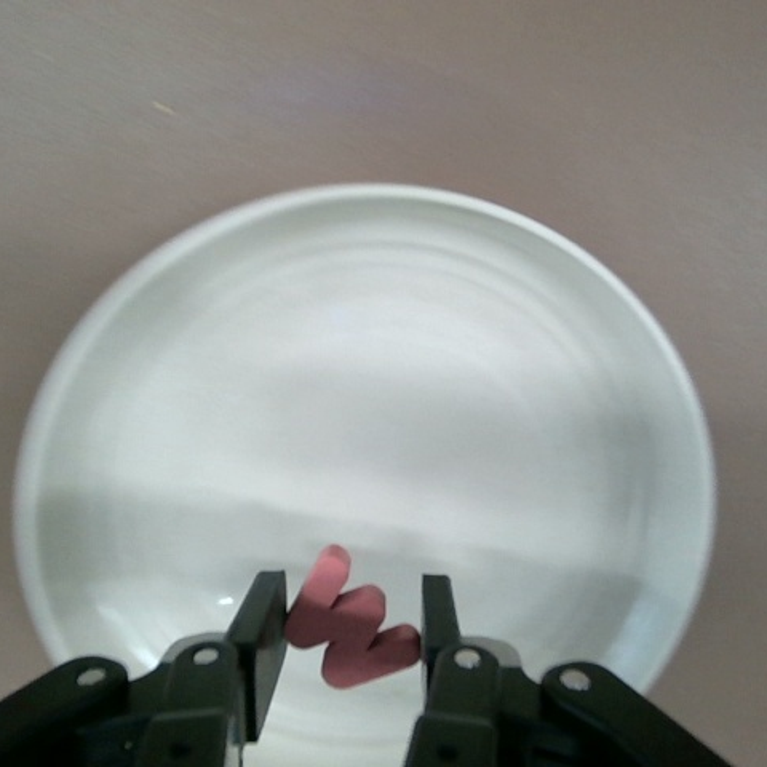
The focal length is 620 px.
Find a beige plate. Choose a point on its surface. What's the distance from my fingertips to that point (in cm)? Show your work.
Where the fingertips would meet: at (356, 611), depth ≈ 16.4 cm
Beige plate: at (363, 366), depth ≈ 18.7 cm
Forward = object depth - fingertip depth = 18.7 - 16.4 = 2.3 cm
Right of the fingertips ≈ 0.1 cm
Down from the fingertips ≈ -6.6 cm
Total distance = sqrt(forward^2 + right^2 + down^2) = sqrt(2.3^2 + 0.1^2 + (-6.6)^2) = 7.0 cm
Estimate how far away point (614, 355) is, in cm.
18.0
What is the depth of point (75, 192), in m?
0.177
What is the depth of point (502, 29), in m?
0.176
